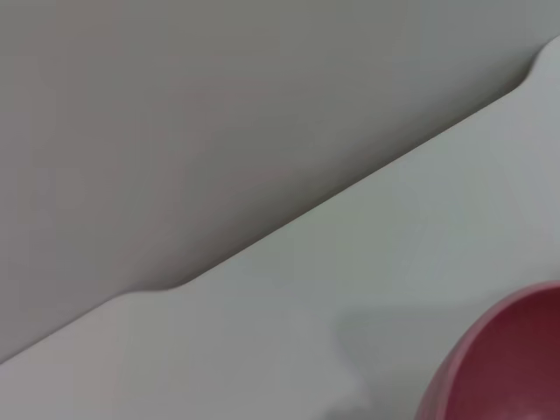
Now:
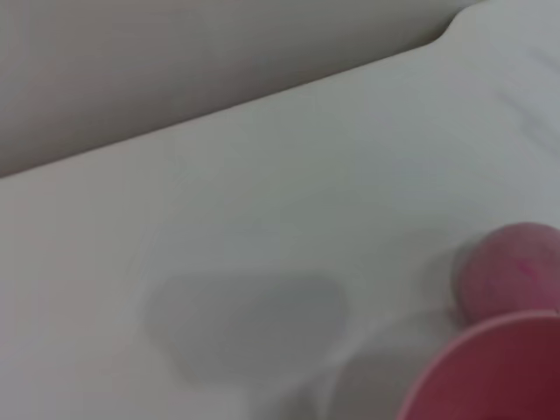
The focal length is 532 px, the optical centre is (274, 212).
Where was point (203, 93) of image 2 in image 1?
[343, 169]
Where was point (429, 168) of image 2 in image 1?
[558, 197]
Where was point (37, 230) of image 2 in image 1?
[242, 306]
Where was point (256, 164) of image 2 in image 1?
[398, 222]
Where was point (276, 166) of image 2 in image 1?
[415, 221]
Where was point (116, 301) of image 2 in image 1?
[309, 353]
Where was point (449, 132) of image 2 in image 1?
out of view
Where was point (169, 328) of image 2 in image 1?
[352, 370]
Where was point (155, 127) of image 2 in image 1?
[310, 204]
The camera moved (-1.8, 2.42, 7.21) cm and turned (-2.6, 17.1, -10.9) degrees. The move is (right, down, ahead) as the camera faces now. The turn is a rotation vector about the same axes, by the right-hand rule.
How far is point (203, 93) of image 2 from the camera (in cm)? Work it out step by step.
Match in image 1: (343, 169)
Lens distortion: small
Corrected for the turn = (343, 169) rotated by (2.6, -17.1, 10.9) degrees = (193, 143)
Parallax in y = 143 - 93 = 50 px
Pixels from centre = 143 - 212 = -69 px
Depth = (focal length · move down - pixels from centre · move ahead) / parallax = (532 · 2.42 - (-69) · 7.21) / 50 = (1287.44 - (-497.49)) / 50 = 1784.93 / 50 = 35.7 cm
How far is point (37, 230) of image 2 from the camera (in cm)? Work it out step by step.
Match in image 1: (242, 306)
Lens distortion: small
Corrected for the turn = (242, 306) rotated by (2.6, -17.1, 10.9) degrees = (60, 263)
Parallax in y = 263 - 230 = 33 px
Pixels from centre = 263 - 212 = 51 px
Depth = (focal length · move down - pixels from centre · move ahead) / parallax = (532 · 2.42 - 51 · 7.21) / 33 = (1287.44 - 367.71) / 33 = 919.73 / 33 = 27.9 cm
